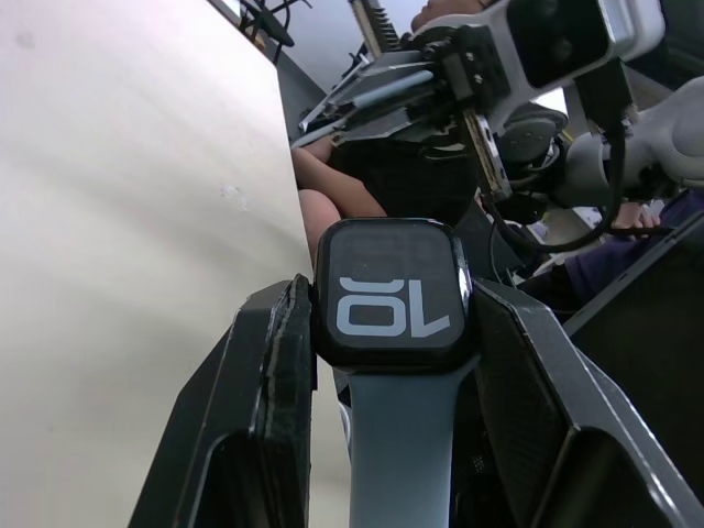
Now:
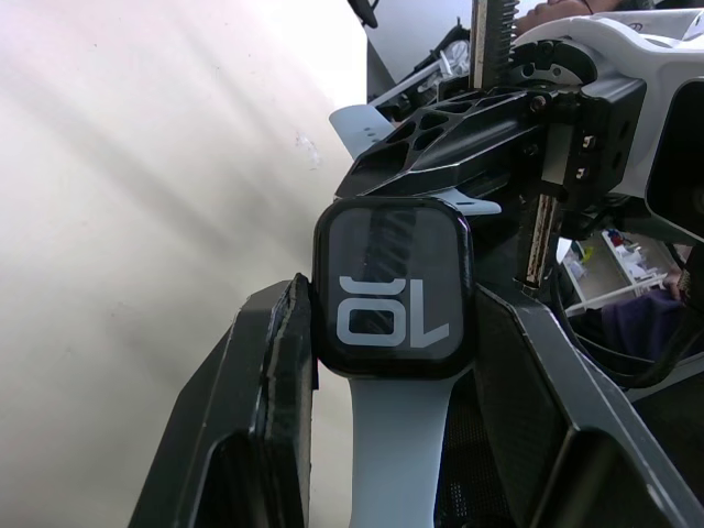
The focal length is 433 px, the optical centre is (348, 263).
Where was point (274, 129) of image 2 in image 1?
[196, 187]
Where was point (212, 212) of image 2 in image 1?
[151, 279]
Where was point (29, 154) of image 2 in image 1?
out of view
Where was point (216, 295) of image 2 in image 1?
[168, 348]
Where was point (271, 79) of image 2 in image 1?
[184, 142]
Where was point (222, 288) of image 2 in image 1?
[173, 341]
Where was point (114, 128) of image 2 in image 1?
[45, 231]
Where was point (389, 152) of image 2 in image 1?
moved
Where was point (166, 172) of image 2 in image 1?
[101, 255]
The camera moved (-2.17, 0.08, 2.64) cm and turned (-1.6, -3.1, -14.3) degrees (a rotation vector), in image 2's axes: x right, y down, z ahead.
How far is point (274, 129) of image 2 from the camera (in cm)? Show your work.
Same point in image 1: (196, 187)
Lens distortion: small
With the camera's turn undone = (196, 187) rotated by (1.6, 3.1, 14.3) degrees = (245, 144)
Parallax in x = 245 - 274 = -29 px
Pixels from centre = 245 - 348 = -103 px
Depth = (focal length * move right - pixels from centre * move ahead) / parallax = (433 * (-2.17) - (-103) * 2.64) / (-29) = (-939.61 - (-271.92)) / (-29) = -667.69 / (-29) = 23.0 cm
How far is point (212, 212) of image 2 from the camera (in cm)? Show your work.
Same point in image 1: (151, 279)
Lens distortion: small
With the camera's turn undone = (151, 279) rotated by (1.6, 3.1, 14.3) degrees = (182, 222)
Parallax in x = 182 - 212 = -30 px
Pixels from centre = 182 - 348 = -166 px
Depth = (focal length * move right - pixels from centre * move ahead) / parallax = (433 * (-2.17) - (-166) * 2.64) / (-30) = (-939.61 - (-438.24)) / (-30) = -501.37 / (-30) = 16.7 cm
